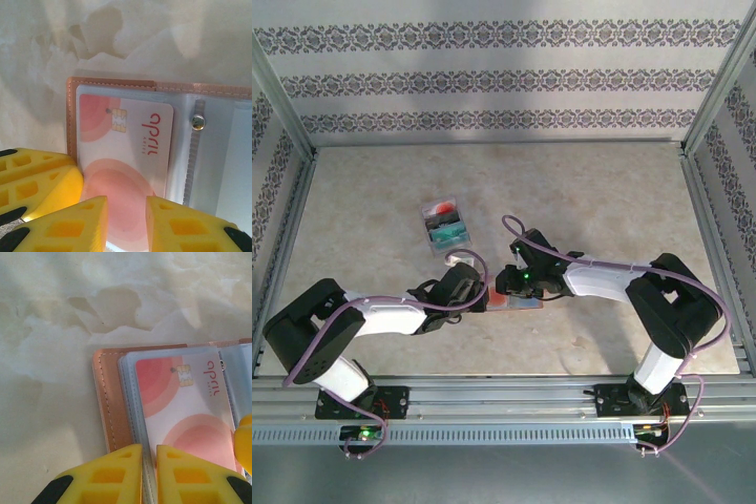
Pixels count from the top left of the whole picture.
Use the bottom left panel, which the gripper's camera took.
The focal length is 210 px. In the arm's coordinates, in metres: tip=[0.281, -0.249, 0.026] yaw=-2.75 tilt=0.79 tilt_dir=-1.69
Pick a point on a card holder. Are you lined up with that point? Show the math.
Card holder: at (109, 404)
Where the gripper would land if it went straight down: (148, 454)
Gap right in the picture ≈ -0.017 m
Gap up in the picture ≈ 0.023 m
Picture right, in the arm's axes = (cos(yaw), sin(yaw)) = (cos(-2.75), sin(-2.75)) = (-0.924, -0.382)
Picture up, in the arm's axes = (-sin(yaw), cos(yaw)) = (0.382, -0.924)
Move = gap right × picture right + gap up × picture up = -0.017 × (-0.924, -0.382) + 0.023 × (0.382, -0.924) = (0.024, -0.015) m
Target = tip + move = (0.281, -0.249) + (0.024, -0.015) = (0.305, -0.264) m
Length of the move = √(0.024² + (-0.015)²) = 0.028 m
Lined up (within 0.02 m)? 0.028 ≥ 0.02, so no
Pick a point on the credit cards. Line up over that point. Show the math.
Credit cards: at (188, 404)
Where the gripper would land if it went straight down: (148, 454)
Gap right in the picture ≈ 0.022 m
Gap up in the picture ≈ 0.024 m
Picture right, in the arm's axes = (cos(yaw), sin(yaw)) = (cos(-2.75), sin(-2.75)) = (-0.924, -0.382)
Picture up, in the arm's axes = (-sin(yaw), cos(yaw)) = (0.382, -0.924)
Move = gap right × picture right + gap up × picture up = 0.022 × (-0.924, -0.382) + 0.024 × (0.382, -0.924) = (-0.011, -0.031) m
Target = tip + move = (0.281, -0.249) + (-0.011, -0.031) = (0.270, -0.280) m
Length of the move = √((-0.011)² + (-0.031)²) = 0.033 m
Lined up already (within 0.02 m)? 0.033 ≥ 0.02, so no
